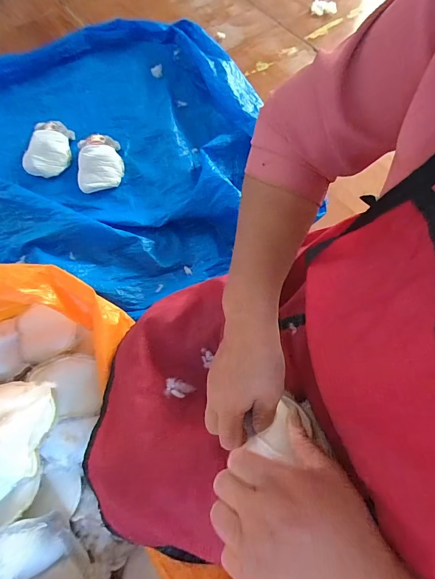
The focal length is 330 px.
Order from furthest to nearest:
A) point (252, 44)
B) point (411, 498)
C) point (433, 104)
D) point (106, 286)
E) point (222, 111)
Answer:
point (252, 44)
point (222, 111)
point (106, 286)
point (411, 498)
point (433, 104)

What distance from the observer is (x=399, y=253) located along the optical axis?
0.20m

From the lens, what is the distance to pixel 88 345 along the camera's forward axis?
2.015ft

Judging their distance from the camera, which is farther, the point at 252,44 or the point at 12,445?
the point at 252,44

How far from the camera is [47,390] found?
1.711ft

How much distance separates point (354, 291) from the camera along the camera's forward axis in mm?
235

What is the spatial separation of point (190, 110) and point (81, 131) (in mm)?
338

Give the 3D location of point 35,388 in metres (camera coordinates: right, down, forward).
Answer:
(-0.284, 0.155, 0.518)

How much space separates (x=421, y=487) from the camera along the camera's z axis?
7.64 inches

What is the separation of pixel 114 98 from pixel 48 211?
445 millimetres

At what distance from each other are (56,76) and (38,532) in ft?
3.79

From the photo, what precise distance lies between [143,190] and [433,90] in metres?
0.86

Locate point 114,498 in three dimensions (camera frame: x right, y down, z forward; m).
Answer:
(-0.121, 0.247, 0.390)

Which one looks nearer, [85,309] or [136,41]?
[85,309]

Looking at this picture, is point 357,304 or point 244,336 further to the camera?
point 244,336

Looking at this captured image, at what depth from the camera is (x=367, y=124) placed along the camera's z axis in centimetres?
24.0

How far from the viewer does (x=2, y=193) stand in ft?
2.96

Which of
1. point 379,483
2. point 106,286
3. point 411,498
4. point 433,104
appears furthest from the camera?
point 106,286

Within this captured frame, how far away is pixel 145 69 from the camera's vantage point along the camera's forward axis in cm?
107.6

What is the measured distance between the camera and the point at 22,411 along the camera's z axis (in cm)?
49.3

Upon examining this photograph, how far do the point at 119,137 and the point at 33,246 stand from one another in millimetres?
424

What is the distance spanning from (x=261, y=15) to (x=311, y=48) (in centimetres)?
23.6

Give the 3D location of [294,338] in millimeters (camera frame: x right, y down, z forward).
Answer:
(91, 58, 392)
